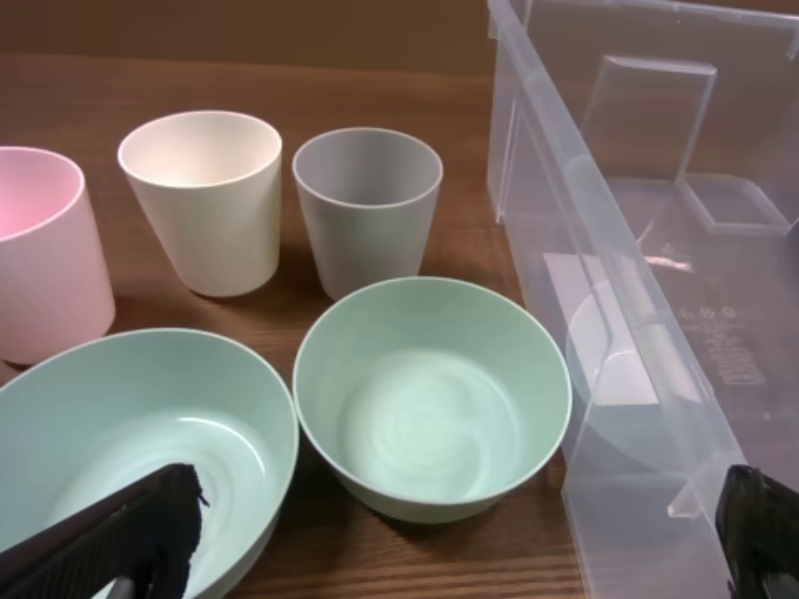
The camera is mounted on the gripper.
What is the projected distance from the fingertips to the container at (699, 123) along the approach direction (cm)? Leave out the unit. 38.0
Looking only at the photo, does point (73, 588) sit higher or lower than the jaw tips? Lower.
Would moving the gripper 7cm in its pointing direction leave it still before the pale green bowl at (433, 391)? Yes.
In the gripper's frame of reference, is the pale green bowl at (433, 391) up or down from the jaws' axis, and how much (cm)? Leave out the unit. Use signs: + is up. -9.3
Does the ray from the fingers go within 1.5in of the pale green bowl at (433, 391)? No.
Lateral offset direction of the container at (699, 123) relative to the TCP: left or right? right
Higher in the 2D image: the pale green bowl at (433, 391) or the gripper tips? The pale green bowl at (433, 391).
